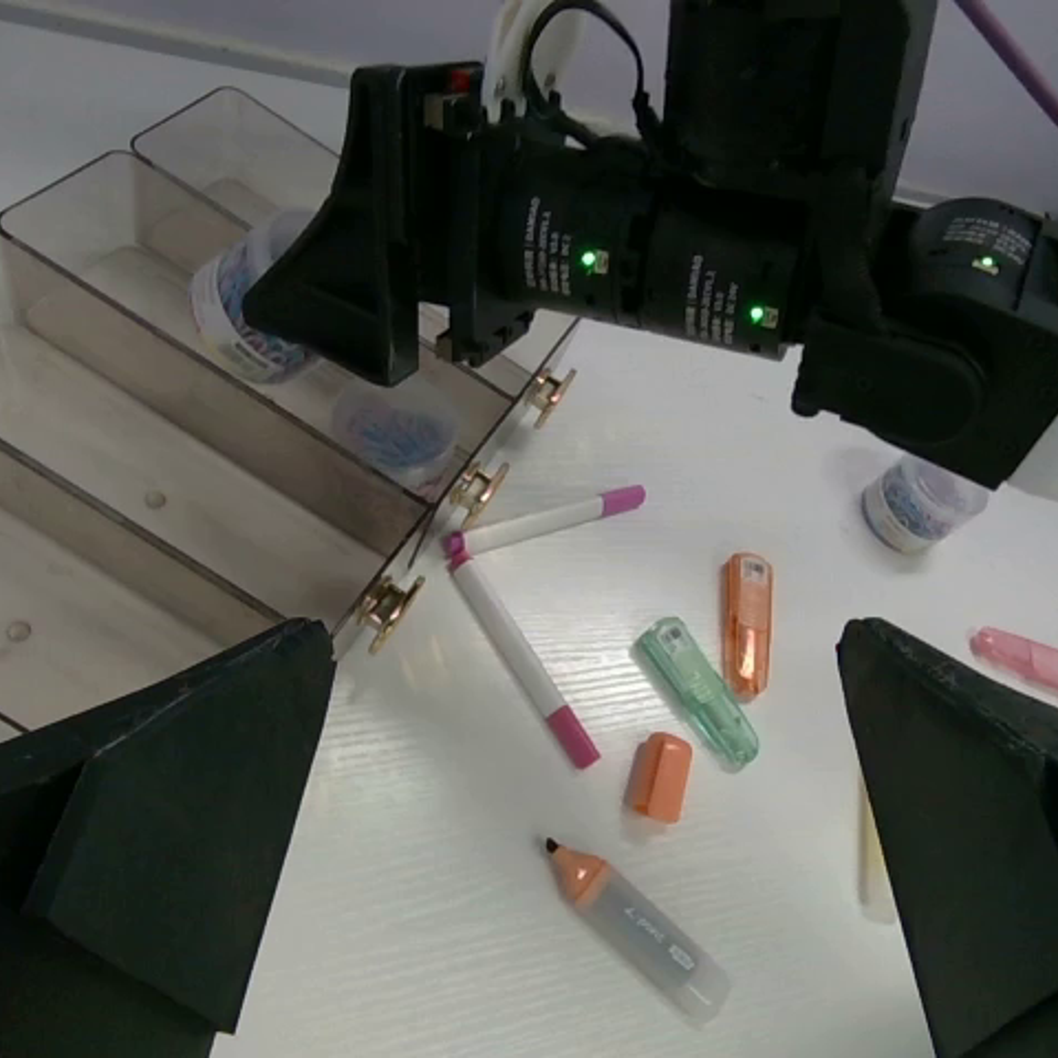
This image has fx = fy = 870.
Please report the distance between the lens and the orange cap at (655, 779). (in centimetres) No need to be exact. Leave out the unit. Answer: 41
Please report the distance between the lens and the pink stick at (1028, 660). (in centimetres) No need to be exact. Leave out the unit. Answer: 55
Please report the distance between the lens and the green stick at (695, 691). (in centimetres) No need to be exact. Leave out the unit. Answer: 44
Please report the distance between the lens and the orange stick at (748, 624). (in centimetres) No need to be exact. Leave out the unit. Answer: 48
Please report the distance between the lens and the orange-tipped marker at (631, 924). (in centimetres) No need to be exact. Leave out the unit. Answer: 38
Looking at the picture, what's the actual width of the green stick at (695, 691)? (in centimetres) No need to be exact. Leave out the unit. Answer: 3
